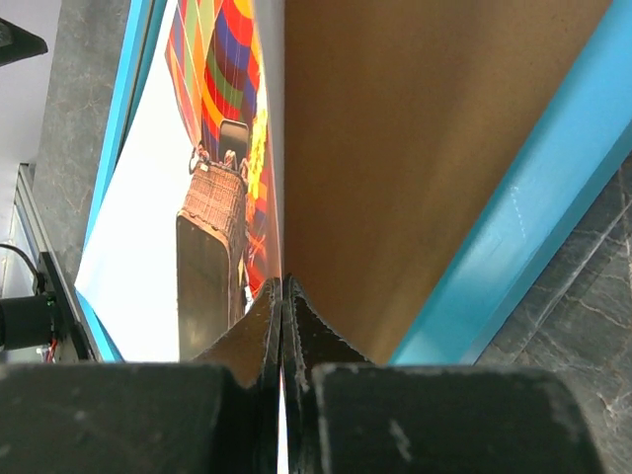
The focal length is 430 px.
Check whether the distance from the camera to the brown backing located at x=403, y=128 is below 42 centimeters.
Yes
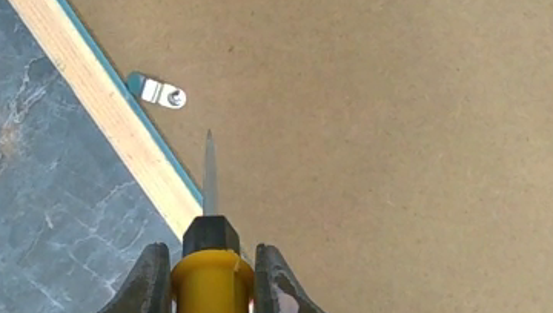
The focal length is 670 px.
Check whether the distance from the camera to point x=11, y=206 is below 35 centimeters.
Yes
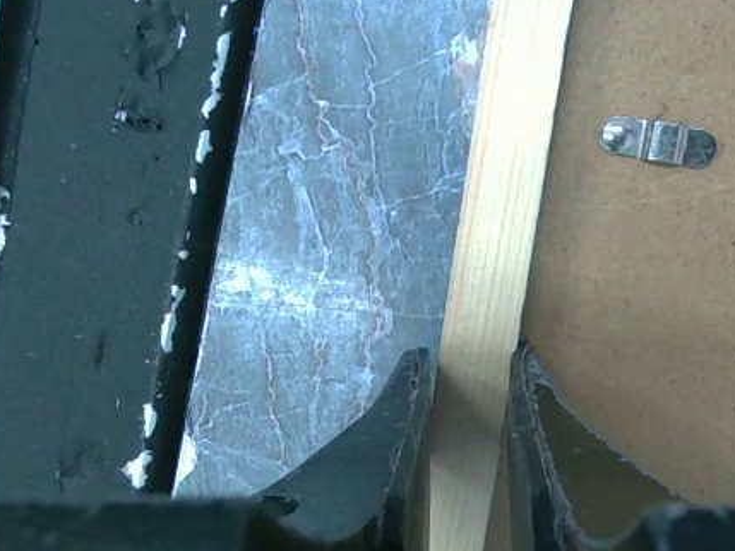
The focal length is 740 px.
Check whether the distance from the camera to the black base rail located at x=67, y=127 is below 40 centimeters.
Yes
